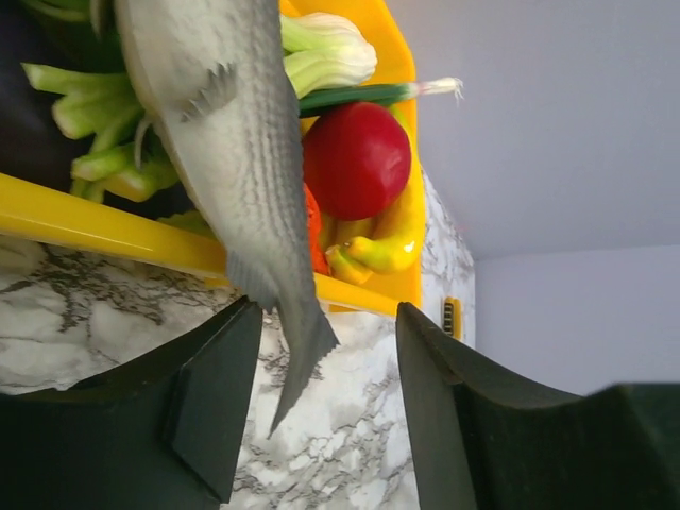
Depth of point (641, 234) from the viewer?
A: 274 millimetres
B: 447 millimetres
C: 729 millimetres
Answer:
C: 729 millimetres
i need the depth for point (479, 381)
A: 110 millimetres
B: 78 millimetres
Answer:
B: 78 millimetres
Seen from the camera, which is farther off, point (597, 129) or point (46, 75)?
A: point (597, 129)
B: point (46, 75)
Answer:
A: point (597, 129)
